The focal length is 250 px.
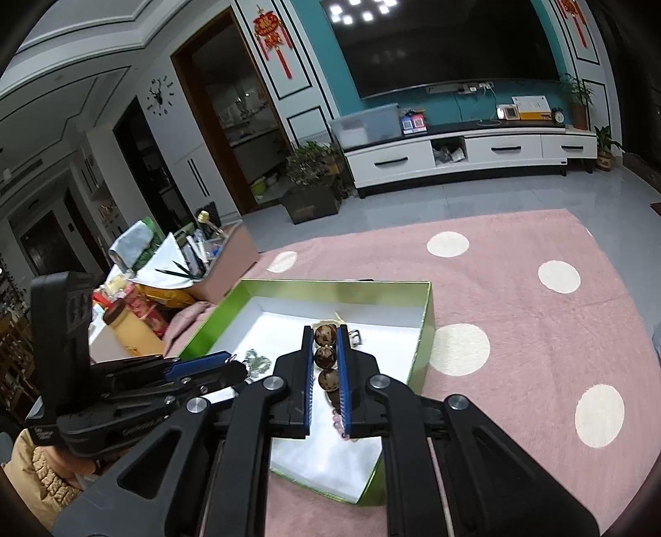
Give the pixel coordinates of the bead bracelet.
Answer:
[325, 357]

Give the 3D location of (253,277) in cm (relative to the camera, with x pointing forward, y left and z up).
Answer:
(52.4, 15.5, -1.9)

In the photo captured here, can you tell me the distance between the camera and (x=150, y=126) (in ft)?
7.184

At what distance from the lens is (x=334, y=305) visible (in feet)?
1.040

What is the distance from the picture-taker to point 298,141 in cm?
197.2

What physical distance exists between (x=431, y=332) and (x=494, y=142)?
166.5 cm

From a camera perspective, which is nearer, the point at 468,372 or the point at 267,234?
the point at 468,372

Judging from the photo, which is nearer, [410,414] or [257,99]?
[410,414]

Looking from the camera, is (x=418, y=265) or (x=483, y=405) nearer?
(x=483, y=405)

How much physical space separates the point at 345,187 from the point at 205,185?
66.07 inches

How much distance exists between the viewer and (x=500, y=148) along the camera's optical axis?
1249 millimetres

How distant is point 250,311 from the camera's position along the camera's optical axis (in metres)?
0.387

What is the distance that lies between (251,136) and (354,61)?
2071 millimetres

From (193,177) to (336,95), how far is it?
1.873 metres

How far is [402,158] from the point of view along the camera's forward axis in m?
1.547

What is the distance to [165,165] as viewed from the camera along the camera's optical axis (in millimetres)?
2543

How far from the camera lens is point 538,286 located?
9.66 inches

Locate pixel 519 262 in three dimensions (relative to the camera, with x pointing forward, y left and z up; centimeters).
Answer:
(29.2, -27.8, 0.9)
